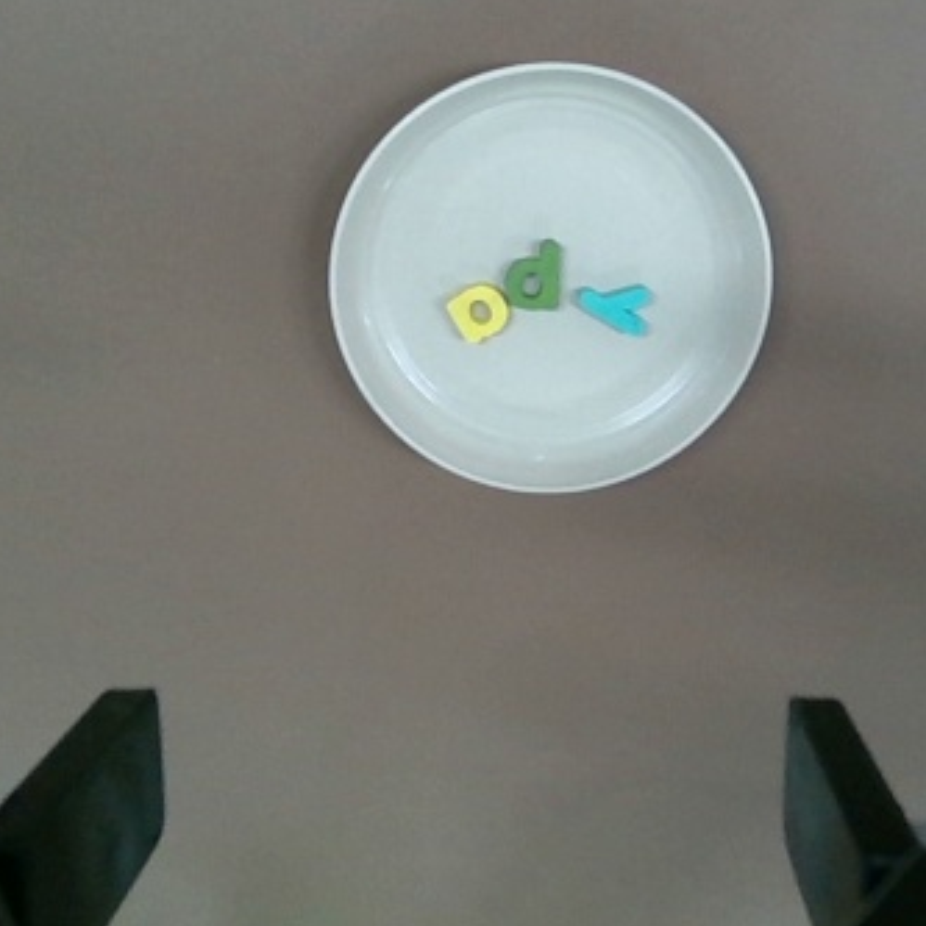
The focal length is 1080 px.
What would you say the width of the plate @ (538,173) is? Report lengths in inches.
~7.8 inches

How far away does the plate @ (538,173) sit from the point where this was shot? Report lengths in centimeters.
~48.8 centimeters

